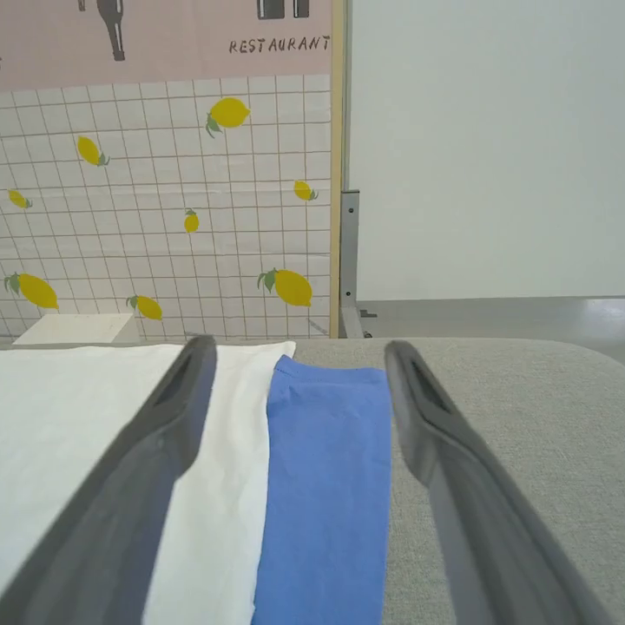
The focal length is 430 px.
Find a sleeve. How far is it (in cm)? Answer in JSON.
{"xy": [327, 469], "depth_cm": 28.6}
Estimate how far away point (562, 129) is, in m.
0.910
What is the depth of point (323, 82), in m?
0.753
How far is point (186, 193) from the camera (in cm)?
85.8
